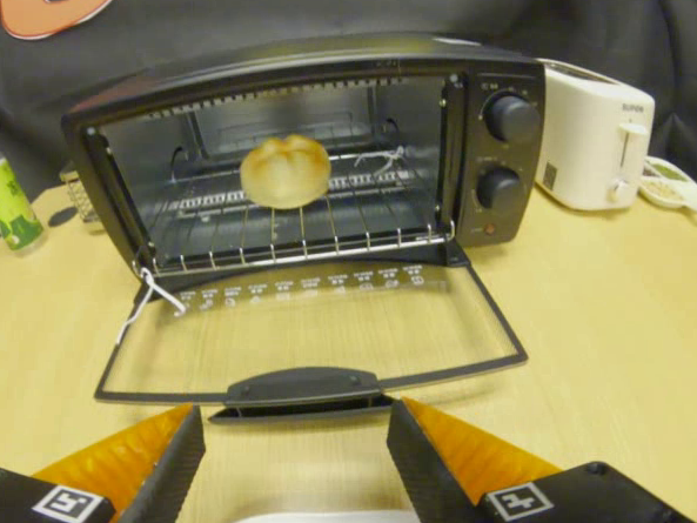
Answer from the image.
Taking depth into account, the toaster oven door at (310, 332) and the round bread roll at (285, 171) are 13 centimeters apart.
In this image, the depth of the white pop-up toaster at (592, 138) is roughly 27 centimeters.
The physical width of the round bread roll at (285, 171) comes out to 7 centimeters.
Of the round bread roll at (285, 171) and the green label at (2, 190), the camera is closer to the round bread roll.
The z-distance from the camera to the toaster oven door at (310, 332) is 27 centimeters.
